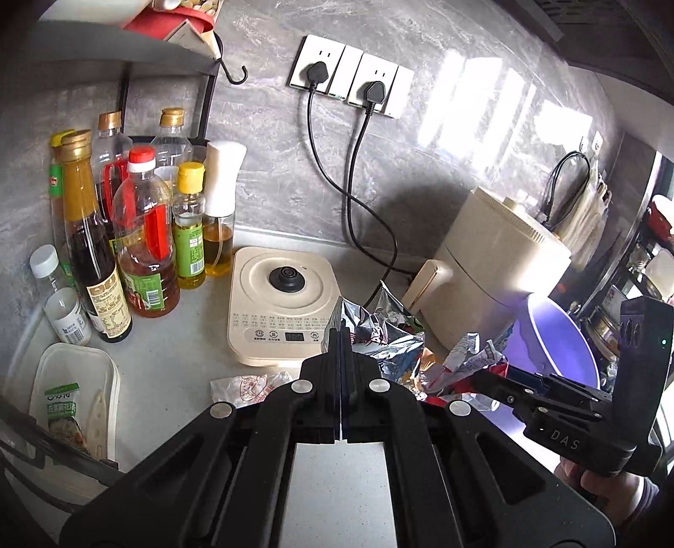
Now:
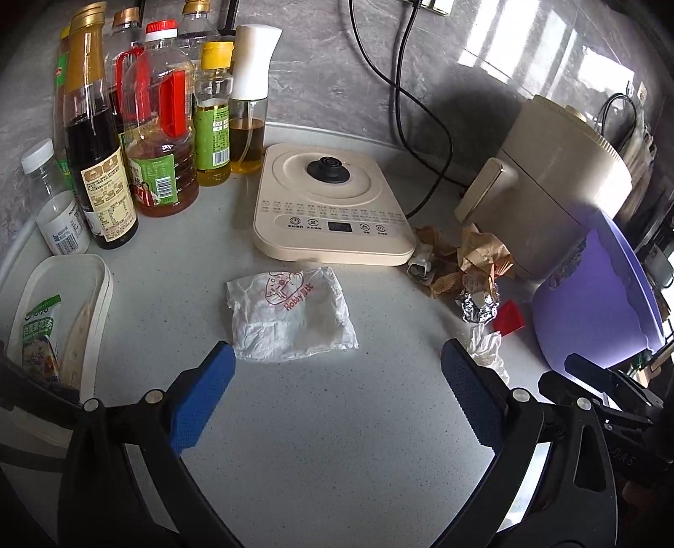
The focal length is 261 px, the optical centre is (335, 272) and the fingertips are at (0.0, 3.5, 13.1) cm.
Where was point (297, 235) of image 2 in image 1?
[261, 347]
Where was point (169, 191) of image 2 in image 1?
[158, 300]
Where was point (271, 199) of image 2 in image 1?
[240, 312]
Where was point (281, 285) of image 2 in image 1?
[251, 386]
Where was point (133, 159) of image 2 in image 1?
[126, 273]
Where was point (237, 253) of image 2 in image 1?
[216, 356]
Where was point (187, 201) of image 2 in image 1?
[172, 305]
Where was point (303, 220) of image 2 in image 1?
[266, 332]
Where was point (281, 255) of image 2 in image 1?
[249, 362]
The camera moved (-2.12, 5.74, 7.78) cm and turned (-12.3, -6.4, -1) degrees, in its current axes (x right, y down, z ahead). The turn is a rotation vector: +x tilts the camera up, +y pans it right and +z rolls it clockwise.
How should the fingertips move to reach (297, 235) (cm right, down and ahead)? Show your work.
Match in image 1: (261, 347)
Lens distortion: too large to triangulate
Depth by eye ≈ 24.1 cm
Right of the camera = (x − centre x) × depth / focal length = (297 − 335) × 24.1 / 261 = -3.5 cm
Down from the camera = (y − centre y) × depth / focal length = (235 − 272) × 24.1 / 261 = -3.4 cm
From the fingertips = (right, down, depth) − fingertips = (-3.5, -3.4, 24.1) − (0.0, 3.5, 13.1) = (-3.5, -6.9, 11.0) cm
Between the fingers? no
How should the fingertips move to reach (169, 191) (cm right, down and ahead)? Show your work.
Match in image 1: (158, 300)
Lens distortion: too large to triangulate
Depth by eye ≈ 23.2 cm
Right of the camera ≈ -18.1 cm
Down from the camera ≈ -8.9 cm
From the fingertips = (right, down, depth) − fingertips = (-18.1, -8.9, 23.2) − (0.0, 3.5, 13.1) = (-18.1, -12.4, 10.1) cm
Between the fingers? no
